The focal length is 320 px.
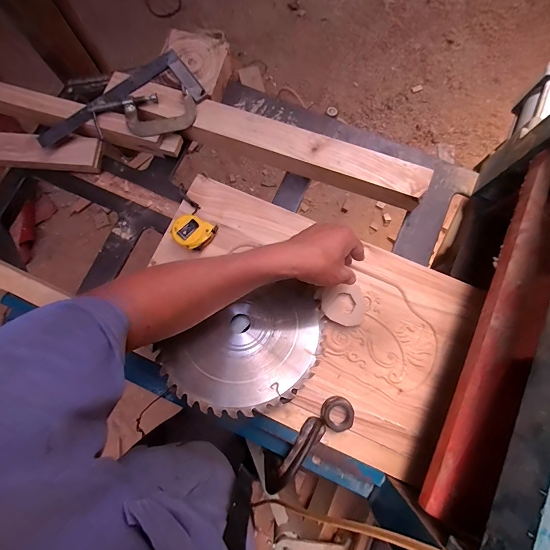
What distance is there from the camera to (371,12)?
5.620 ft

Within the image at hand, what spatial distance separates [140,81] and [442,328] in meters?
0.70

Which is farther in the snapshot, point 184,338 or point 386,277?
point 386,277

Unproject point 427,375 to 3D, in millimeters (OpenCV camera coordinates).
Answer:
(234, 155, 485)

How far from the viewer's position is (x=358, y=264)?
1.693 feet

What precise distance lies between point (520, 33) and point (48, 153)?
7.298 ft

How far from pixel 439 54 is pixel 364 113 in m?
0.54

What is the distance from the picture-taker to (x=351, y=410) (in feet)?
1.49

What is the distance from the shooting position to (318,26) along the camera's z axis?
5.685 feet

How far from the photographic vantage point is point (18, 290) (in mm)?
548

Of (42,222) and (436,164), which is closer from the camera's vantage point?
(436,164)

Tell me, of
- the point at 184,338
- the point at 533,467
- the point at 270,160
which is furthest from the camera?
the point at 270,160

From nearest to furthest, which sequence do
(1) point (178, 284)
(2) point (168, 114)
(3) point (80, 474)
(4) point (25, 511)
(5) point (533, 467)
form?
1. (4) point (25, 511)
2. (3) point (80, 474)
3. (5) point (533, 467)
4. (1) point (178, 284)
5. (2) point (168, 114)

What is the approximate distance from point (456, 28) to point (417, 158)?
66.32 inches

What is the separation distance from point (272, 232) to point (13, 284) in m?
0.45

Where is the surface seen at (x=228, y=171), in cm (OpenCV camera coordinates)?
(-22.9, -50.7, 154.7)

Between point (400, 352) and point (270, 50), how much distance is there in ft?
6.19

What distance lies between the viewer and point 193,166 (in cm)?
159.1

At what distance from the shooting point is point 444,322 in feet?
1.62

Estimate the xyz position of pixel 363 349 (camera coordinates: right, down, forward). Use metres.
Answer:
(0.138, 0.117, 0.493)

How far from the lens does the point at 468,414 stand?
1.196 ft

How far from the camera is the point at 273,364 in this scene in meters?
0.43

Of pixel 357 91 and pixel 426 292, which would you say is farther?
pixel 357 91
